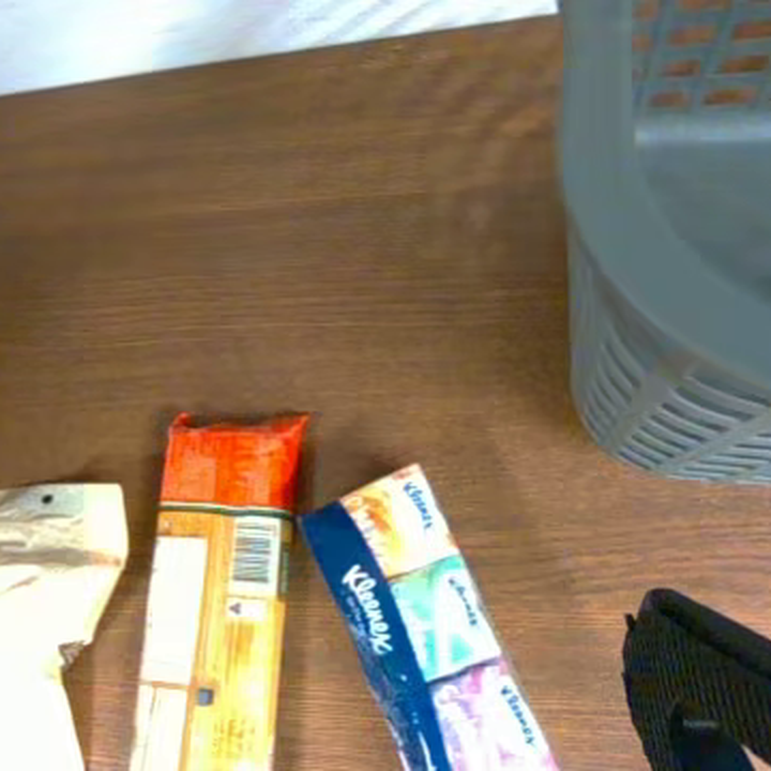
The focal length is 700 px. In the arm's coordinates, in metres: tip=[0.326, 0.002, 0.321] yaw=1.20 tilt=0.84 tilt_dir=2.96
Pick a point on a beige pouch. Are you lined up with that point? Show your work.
Beige pouch: pixel (22, 622)
Spot straight below the gripper: (402, 648)
Gap right in the picture: about -0.223 m
Gap up in the picture: about 0.013 m
Picture right, in the arm's axes = (cos(yaw), sin(yaw)) = (cos(1.20), sin(1.20)) = (0.362, 0.932)
Picture up, in the arm's axes = (-sin(yaw), cos(yaw)) = (-0.932, 0.362)
Move = gap right * picture right + gap up * picture up = -0.223 * (0.362, 0.932) + 0.013 * (-0.932, 0.362) = (-0.093, -0.203) m
New position = tip + move = (0.326, 0.002) + (-0.093, -0.203) = (0.233, -0.201) m
Length of the move = sqrt((-0.093)^2 + (-0.203)^2) = 0.223 m
Lined up (within 0.02 m)? 0.223 >= 0.02, so no
